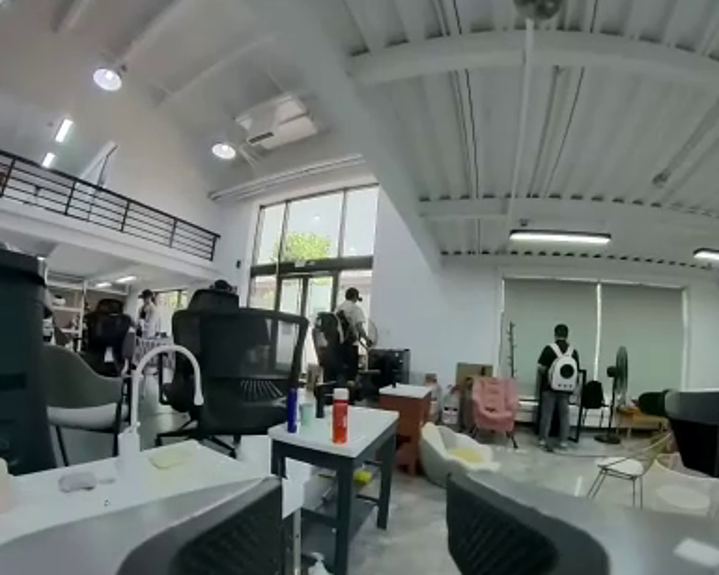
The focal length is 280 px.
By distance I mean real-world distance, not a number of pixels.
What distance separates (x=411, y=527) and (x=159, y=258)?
678.3 centimetres

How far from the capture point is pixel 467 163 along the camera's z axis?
2.544 meters

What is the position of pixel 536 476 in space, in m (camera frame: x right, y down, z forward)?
(1.787, 1.833, 2.095)

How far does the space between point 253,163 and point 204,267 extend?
110.96 inches

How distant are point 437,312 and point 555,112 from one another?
3.705 meters

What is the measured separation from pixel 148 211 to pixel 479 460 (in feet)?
24.219

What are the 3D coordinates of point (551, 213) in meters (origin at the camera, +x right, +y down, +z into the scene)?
(2.237, -0.952, 2.955)

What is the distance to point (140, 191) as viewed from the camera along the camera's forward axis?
5.299 metres

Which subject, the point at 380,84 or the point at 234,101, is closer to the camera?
the point at 380,84

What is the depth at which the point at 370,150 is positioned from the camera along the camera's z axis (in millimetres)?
2179

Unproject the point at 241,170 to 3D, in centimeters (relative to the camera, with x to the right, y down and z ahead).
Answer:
(-300.3, -307.2, 700.0)

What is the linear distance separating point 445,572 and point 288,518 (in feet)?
3.816

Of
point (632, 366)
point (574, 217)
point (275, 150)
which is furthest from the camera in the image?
point (275, 150)

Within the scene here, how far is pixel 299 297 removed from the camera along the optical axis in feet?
20.791

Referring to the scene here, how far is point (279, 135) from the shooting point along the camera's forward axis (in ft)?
19.510

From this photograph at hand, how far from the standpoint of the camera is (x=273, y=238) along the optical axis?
6966 millimetres

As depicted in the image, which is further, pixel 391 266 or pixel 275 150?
pixel 275 150

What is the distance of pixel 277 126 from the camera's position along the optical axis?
521.5 cm

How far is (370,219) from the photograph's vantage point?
6123mm

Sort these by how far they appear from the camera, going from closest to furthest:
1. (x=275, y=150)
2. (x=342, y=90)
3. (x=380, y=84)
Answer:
(x=342, y=90) → (x=380, y=84) → (x=275, y=150)

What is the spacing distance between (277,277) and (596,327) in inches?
265.77

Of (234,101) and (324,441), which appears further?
(234,101)

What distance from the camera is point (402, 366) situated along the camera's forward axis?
429.0cm
